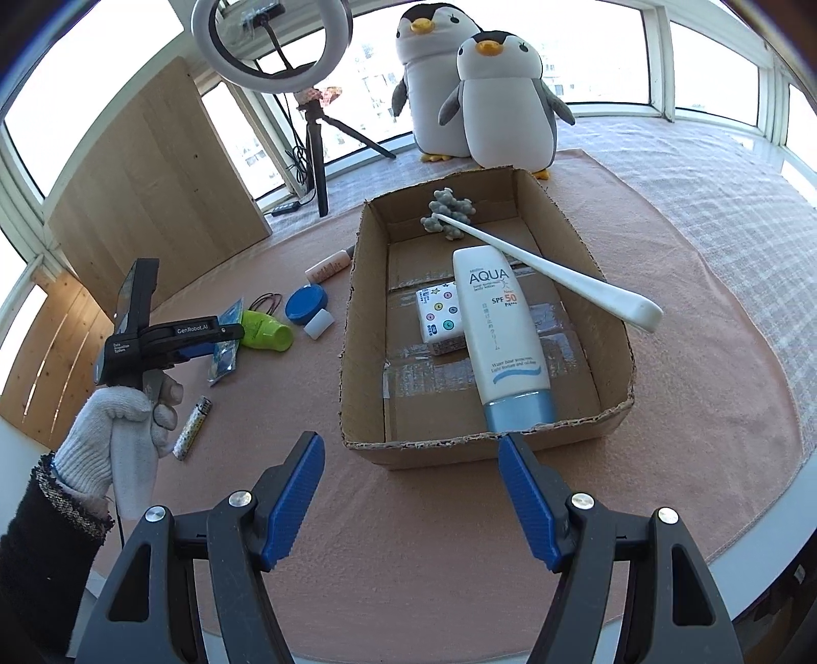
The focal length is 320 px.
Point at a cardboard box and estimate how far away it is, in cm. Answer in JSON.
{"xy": [409, 406], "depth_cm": 22.9}
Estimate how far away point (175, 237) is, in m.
0.45
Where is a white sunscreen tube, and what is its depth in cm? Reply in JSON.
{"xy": [503, 342], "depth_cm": 18.6}
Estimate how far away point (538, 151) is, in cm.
31.1
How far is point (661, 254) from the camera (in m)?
0.23
